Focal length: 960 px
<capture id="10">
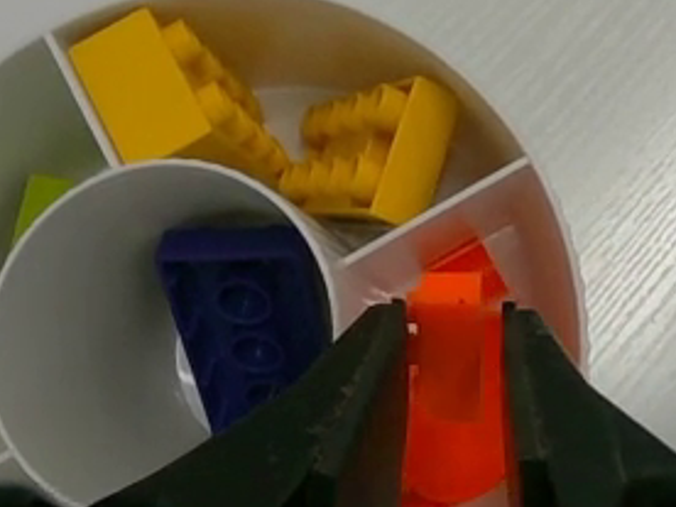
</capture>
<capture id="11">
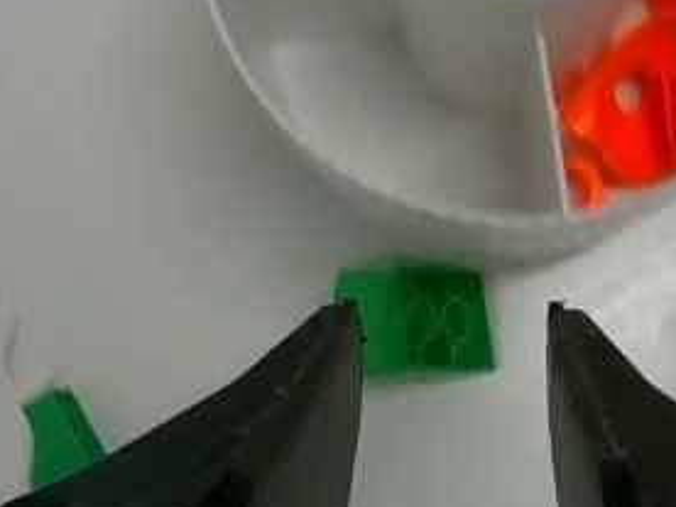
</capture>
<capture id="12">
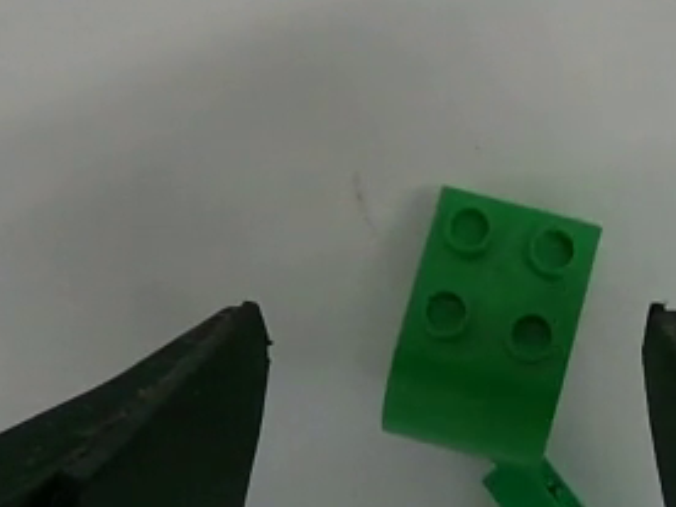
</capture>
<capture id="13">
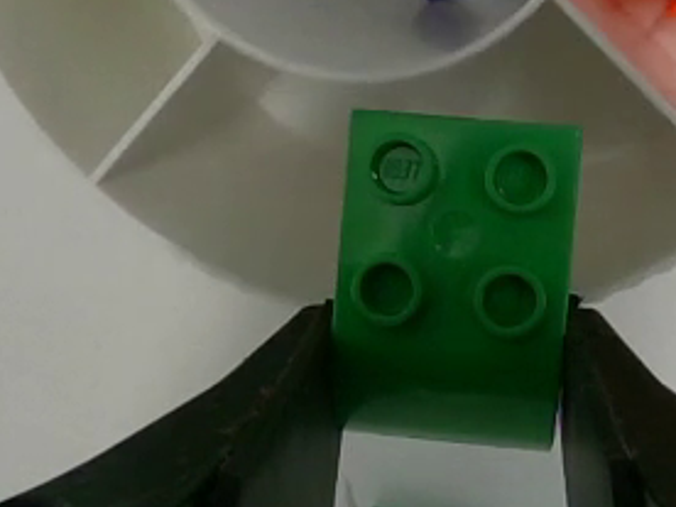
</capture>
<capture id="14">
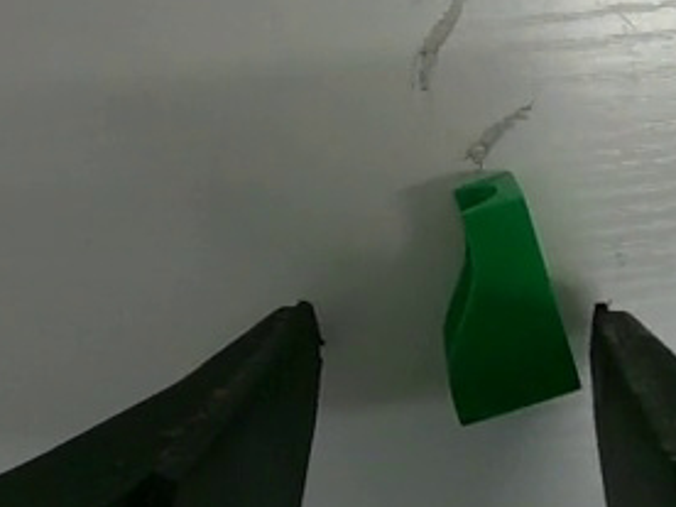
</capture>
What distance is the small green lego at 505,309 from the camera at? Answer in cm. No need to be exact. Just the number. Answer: 14
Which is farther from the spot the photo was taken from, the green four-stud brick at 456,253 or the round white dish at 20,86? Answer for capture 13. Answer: round white dish
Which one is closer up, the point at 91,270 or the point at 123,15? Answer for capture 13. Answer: point at 123,15
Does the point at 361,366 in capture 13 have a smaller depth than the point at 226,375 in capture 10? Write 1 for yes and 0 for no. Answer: 1
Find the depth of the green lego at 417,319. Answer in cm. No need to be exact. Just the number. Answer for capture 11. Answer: 26
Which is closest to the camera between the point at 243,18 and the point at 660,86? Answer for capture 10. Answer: point at 243,18
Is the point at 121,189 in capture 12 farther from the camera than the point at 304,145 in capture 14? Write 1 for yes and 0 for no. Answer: 1
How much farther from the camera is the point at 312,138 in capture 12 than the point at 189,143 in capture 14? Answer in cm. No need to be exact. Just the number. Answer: 6
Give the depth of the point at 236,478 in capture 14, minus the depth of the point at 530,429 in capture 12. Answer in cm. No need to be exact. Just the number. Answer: -7
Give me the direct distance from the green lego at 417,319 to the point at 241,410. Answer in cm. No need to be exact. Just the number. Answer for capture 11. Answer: 16
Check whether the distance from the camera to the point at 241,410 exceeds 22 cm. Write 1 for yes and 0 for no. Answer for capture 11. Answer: 0
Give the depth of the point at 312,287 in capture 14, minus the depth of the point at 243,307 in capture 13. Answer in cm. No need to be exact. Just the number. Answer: -12
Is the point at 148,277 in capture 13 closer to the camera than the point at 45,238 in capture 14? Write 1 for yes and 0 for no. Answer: 0
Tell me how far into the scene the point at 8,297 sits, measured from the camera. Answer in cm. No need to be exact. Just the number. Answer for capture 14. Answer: 16
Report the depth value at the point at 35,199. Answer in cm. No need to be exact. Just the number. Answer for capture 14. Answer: 15
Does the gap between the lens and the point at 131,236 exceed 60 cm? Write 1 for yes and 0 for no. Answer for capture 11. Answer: 0
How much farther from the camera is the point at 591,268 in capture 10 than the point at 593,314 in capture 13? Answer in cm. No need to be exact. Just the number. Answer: 14
